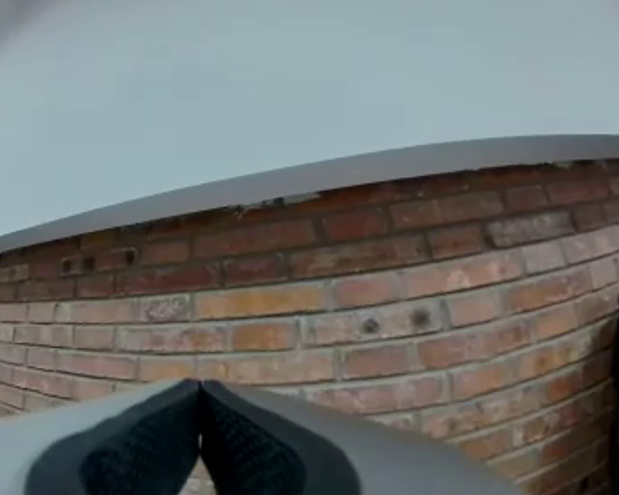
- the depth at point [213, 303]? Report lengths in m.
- 0.467 meters, roughly.
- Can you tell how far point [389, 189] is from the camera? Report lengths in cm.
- Depth: 52.8 centimeters.
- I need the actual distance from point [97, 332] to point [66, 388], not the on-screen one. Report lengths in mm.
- I get 165 millimeters.
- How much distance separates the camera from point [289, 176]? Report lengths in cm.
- Its depth is about 40.8 centimeters.
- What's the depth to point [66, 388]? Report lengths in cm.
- Approximately 39.8 centimeters.
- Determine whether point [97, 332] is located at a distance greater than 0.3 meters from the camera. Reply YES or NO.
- YES.
